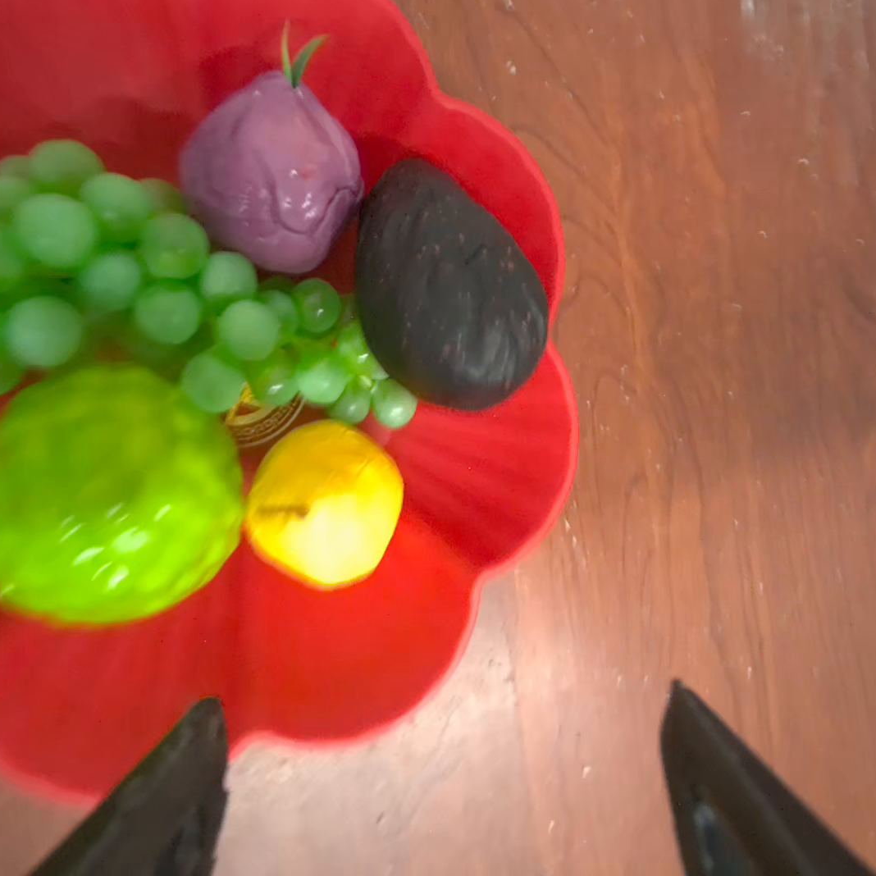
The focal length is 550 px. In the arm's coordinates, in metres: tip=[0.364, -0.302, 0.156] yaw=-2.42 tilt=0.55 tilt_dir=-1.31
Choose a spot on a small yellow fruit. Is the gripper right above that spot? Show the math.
Small yellow fruit: pixel (322, 508)
Going straight down, the gripper lands at: (365, 559)
Gap right in the image ≈ -0.015 m
Gap up in the image ≈ 0.019 m
Image right, in the arm's axes = (cos(yaw), sin(yaw)) = (cos(-2.42), sin(-2.42)) = (-0.751, -0.661)
Image up, in the arm's axes = (-sin(yaw), cos(yaw)) = (0.661, -0.751)
Move = gap right × image right + gap up × image up = -0.015 × (-0.751, -0.661) + 0.019 × (0.661, -0.751) = (0.024, -0.004) m
New position = tip + move = (0.364, -0.302) + (0.024, -0.004) = (0.388, -0.306) m
Length of the move = √(0.024² + (-0.004)²) = 0.024 m
Lined up (within 0.02 m)? 0.024 ≥ 0.02, so no
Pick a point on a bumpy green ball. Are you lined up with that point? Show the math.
Bumpy green ball: pixel (98, 484)
Going straight down, the gripper lands at: (365, 559)
Gap right in the image ≈ -0.076 m
Gap up in the image ≈ 0.031 m
Image right, in the arm's axes = (cos(yaw), sin(yaw)) = (cos(-2.42), sin(-2.42)) = (-0.751, -0.661)
Image up, in the arm's axes = (-sin(yaw), cos(yaw)) = (0.661, -0.751)
Move = gap right × image right + gap up × image up = -0.076 × (-0.751, -0.661) + 0.031 × (0.661, -0.751) = (0.078, 0.027) m
New position = tip + move = (0.364, -0.302) + (0.078, 0.027) = (0.442, -0.275) m
Length of the move = √(0.078² + 0.027²) = 0.083 m
Lined up (within 0.02 m)? 0.083 ≥ 0.02, so no
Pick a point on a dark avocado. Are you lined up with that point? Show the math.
Dark avocado: pixel (453, 303)
Going straight down, the gripper lands at: (365, 559)
Gap right in the image ≈ 0.021 m
Gap up in the image ≈ 0.078 m
Image right, in the arm's axes = (cos(yaw), sin(yaw)) = (cos(-2.42), sin(-2.42)) = (-0.751, -0.661)
Image up, in the arm's axes = (-sin(yaw), cos(yaw)) = (0.661, -0.751)
Move = gap right × image right + gap up × image up = 0.021 × (-0.751, -0.661) + 0.078 × (0.661, -0.751) = (0.036, -0.072) m
New position = tip + move = (0.364, -0.302) + (0.036, -0.072) = (0.400, -0.374) m
Length of the move = √(0.036² + (-0.072)²) = 0.080 m
Lined up (within 0.02 m)? 0.080 ≥ 0.02, so no
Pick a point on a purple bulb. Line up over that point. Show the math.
Purple bulb: pixel (267, 166)
Going straight down, the gripper lands at: (365, 559)
Gap right in the image ≈ -0.032 m
Gap up in the image ≈ 0.119 m
Image right, in the arm's axes = (cos(yaw), sin(yaw)) = (cos(-2.42), sin(-2.42)) = (-0.751, -0.661)
Image up, in the arm's axes = (-sin(yaw), cos(yaw)) = (0.661, -0.751)
Move = gap right × image right + gap up × image up = -0.032 × (-0.751, -0.661) + 0.119 × (0.661, -0.751) = (0.103, -0.068) m
New position = tip + move = (0.364, -0.302) + (0.103, -0.068) = (0.467, -0.370) m
Length of the move = √(0.103² + (-0.068)²) = 0.123 m
Already lined up (within 0.02 m)? 0.123 ≥ 0.02, so no
